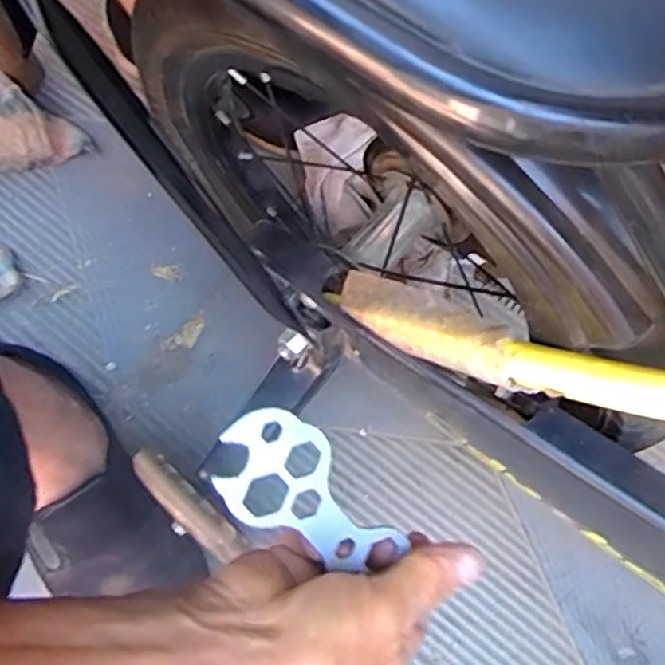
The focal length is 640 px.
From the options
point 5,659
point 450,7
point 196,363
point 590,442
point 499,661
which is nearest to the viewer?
point 450,7

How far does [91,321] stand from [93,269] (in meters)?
0.048

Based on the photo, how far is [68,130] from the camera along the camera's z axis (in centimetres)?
56.8

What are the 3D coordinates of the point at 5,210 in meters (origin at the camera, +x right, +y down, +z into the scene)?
(-0.284, -0.107, 0.556)

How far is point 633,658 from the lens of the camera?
1.458 ft

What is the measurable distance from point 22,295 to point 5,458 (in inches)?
10.90

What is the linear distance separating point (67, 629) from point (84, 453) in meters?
0.222

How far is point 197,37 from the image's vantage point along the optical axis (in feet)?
0.864

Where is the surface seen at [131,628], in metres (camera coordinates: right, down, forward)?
(-0.065, 0.096, 0.206)

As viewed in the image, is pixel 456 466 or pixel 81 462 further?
pixel 456 466

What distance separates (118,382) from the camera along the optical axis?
19.87 inches

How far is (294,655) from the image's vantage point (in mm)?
213

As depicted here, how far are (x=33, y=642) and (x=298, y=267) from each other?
0.183 m

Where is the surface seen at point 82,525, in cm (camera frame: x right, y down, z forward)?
(-15.8, 12.2, 40.4)

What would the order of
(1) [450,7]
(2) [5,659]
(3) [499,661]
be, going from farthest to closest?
(3) [499,661], (2) [5,659], (1) [450,7]

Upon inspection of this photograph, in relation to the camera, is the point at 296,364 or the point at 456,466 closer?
the point at 296,364

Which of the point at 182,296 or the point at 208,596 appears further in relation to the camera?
the point at 182,296

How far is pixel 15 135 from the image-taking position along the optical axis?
546 millimetres

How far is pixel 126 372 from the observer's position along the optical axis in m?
0.506

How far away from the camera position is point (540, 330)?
22.7 centimetres

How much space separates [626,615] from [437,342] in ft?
1.070

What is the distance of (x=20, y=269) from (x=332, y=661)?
0.439m

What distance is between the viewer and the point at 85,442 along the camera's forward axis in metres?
0.409
